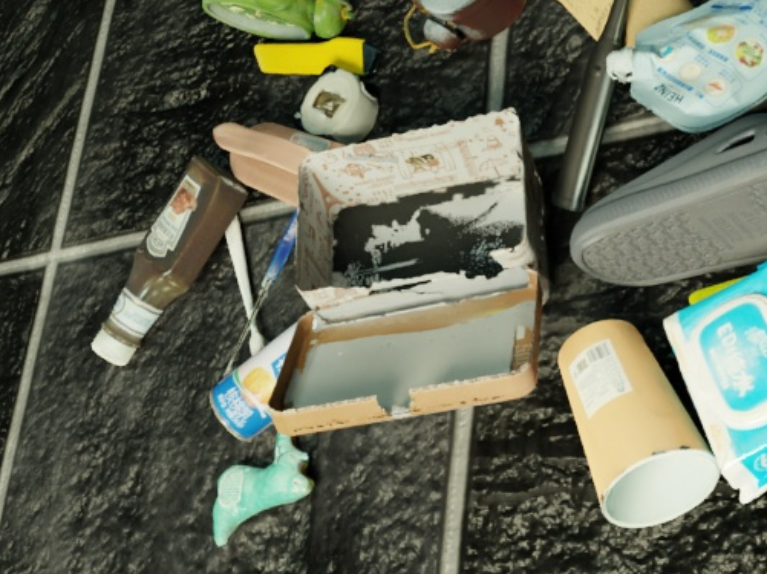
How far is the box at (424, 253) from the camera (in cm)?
98.8
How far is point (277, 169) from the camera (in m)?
1.16
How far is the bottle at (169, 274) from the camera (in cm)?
124.1
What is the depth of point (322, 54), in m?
1.25
